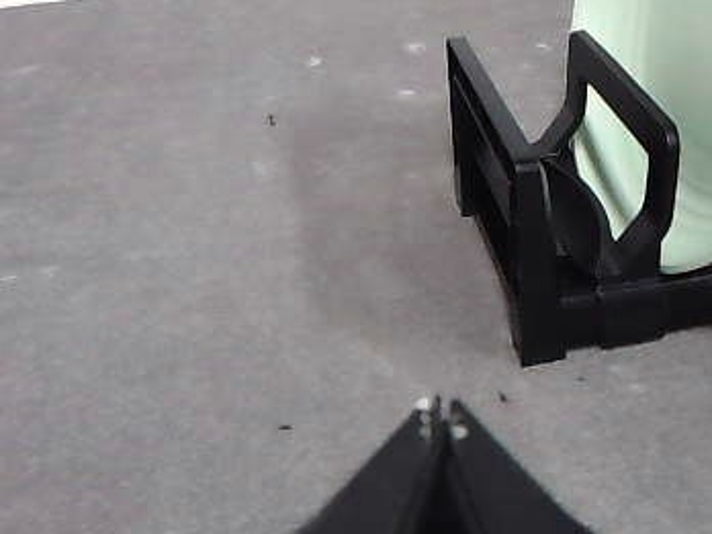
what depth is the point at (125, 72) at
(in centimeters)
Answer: 60.7 cm
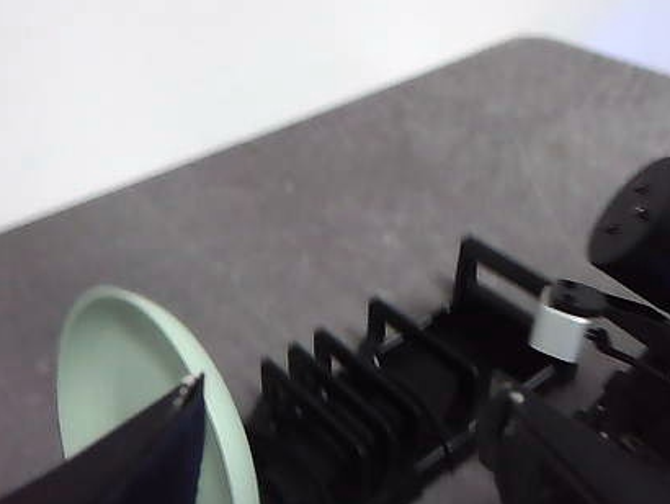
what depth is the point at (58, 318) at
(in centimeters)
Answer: 68.3 cm
